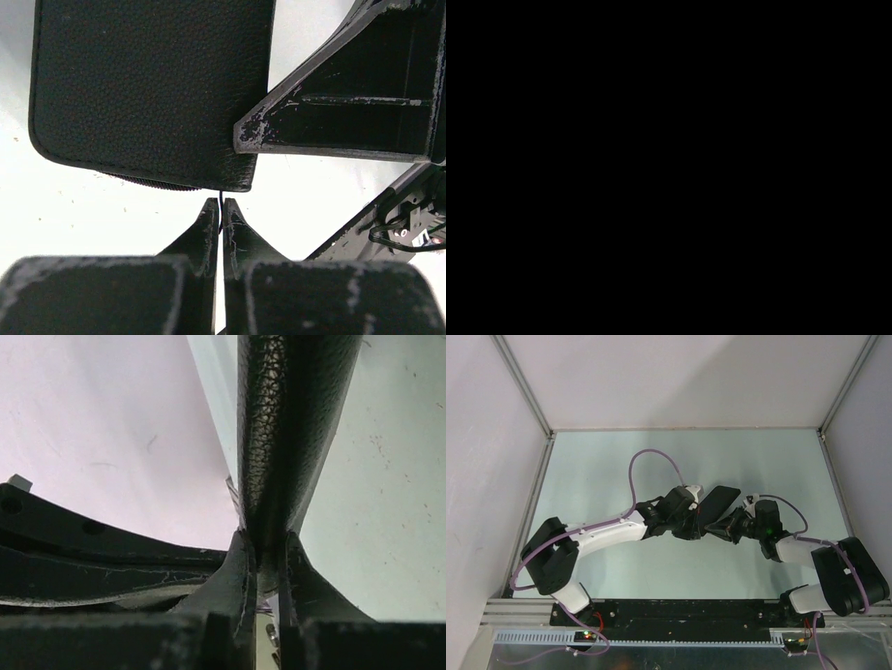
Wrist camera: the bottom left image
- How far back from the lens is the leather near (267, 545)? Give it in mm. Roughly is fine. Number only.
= 121
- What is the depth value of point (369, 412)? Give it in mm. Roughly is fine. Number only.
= 214
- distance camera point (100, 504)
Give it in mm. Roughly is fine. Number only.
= 812
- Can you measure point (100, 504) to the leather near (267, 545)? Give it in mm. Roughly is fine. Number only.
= 731
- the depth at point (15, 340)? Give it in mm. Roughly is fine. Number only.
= 701
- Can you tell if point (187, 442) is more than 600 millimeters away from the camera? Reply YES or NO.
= YES
